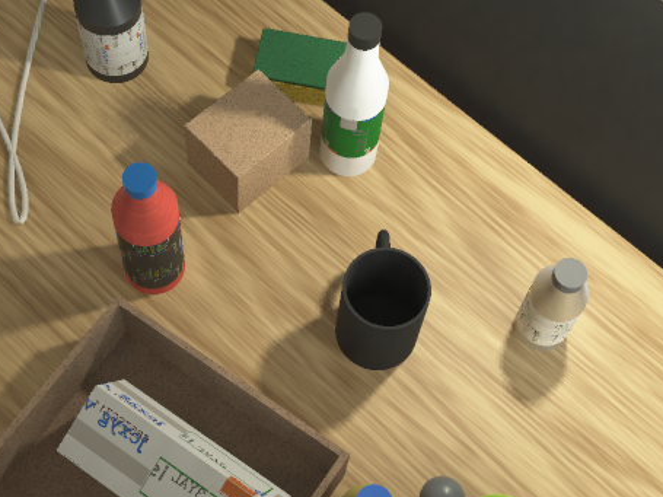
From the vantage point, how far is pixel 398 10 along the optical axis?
1354mm

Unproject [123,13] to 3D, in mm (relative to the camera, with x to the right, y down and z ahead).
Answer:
(-209, -235, 1248)

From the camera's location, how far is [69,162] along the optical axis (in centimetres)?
130.1

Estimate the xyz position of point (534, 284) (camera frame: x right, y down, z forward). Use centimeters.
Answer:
(18.8, 3.4, 117.0)

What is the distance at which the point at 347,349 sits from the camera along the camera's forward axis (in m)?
1.210

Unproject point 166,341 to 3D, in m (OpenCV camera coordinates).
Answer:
(-0.152, 0.086, 1.160)

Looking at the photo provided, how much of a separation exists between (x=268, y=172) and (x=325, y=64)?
5.59 inches

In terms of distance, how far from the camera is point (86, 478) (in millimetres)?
1163

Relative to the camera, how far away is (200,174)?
130.0cm

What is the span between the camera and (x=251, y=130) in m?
1.238

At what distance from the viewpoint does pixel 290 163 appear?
1294 millimetres

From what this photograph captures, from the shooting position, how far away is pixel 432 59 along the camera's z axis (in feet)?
4.507

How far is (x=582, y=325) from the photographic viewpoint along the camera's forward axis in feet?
4.125

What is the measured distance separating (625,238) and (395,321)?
284 millimetres
